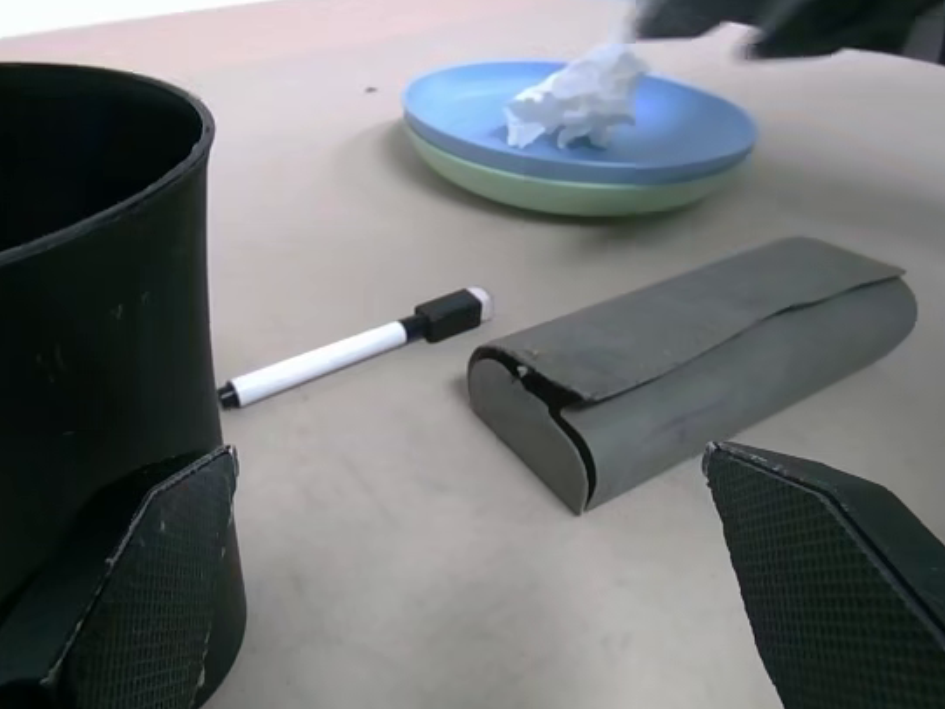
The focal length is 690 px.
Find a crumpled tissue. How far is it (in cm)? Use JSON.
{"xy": [573, 98], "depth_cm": 33.5}
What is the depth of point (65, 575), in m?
0.065
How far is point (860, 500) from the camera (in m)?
0.073
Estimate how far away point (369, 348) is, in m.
0.227
